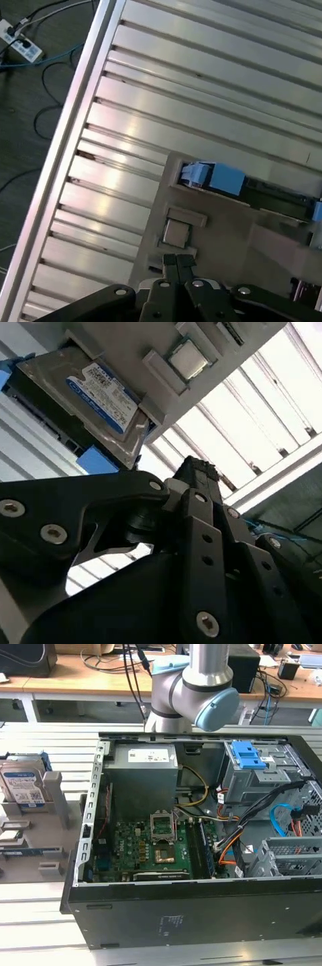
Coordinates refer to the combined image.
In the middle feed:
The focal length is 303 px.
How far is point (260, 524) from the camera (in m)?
1.420
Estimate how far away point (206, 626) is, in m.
0.064
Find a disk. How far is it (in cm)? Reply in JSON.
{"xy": [92, 392], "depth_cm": 24.9}
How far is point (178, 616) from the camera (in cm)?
6.3
